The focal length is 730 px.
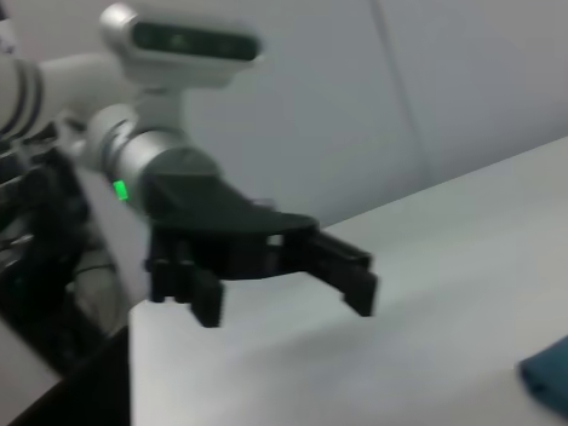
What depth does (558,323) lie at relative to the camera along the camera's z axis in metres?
0.477

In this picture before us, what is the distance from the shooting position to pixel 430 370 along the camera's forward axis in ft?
1.568

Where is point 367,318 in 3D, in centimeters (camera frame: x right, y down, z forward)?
(6.6, 8.4, 58.4)

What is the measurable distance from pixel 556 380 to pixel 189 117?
592 mm

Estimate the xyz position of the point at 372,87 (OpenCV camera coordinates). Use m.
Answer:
(0.109, -0.155, 0.904)

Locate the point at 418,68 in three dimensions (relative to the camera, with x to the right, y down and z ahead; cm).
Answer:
(16.6, -17.9, 90.2)

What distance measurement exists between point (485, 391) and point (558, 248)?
7.61 inches

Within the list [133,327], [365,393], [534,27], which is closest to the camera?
[365,393]

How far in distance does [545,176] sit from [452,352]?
1.104 ft

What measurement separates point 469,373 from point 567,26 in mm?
600

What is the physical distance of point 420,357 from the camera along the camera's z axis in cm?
49.9

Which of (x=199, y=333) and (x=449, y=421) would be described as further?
(x=199, y=333)

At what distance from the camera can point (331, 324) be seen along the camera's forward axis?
59.7 cm

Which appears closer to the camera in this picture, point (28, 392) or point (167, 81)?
point (167, 81)

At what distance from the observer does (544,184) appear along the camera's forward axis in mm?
734

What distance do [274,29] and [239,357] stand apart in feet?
1.467

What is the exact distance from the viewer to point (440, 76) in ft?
2.969

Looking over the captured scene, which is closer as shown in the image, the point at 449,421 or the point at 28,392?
the point at 449,421

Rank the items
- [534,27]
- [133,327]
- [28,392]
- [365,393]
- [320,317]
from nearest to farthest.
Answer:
1. [365,393]
2. [320,317]
3. [133,327]
4. [534,27]
5. [28,392]

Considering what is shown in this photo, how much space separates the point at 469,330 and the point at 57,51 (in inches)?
22.84

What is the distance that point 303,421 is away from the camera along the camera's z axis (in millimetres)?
473

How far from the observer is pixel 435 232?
0.714 m

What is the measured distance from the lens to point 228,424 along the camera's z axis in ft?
1.648
